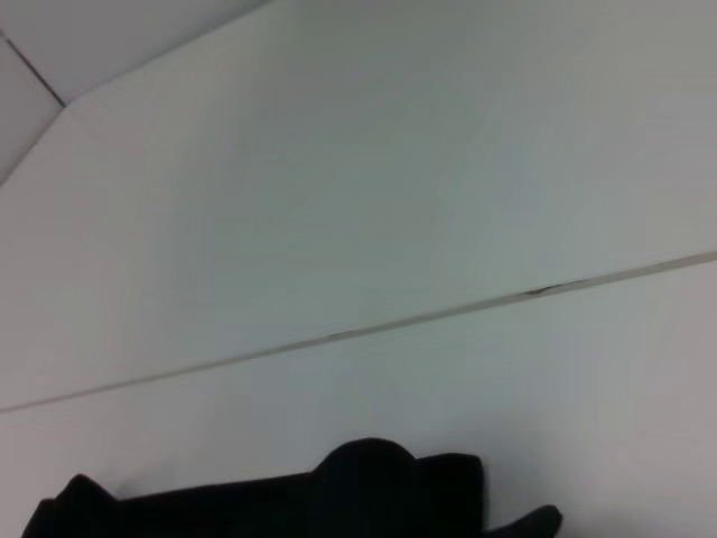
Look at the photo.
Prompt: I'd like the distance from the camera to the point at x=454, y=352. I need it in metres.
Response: 0.320 m.

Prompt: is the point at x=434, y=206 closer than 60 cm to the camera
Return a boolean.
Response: True

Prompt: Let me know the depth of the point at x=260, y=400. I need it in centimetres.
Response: 36.3 cm.

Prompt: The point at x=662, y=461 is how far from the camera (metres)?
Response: 0.239 m.

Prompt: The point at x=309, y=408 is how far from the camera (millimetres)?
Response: 340 mm.

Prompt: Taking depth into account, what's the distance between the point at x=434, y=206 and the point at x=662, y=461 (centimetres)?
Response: 20.9 cm.

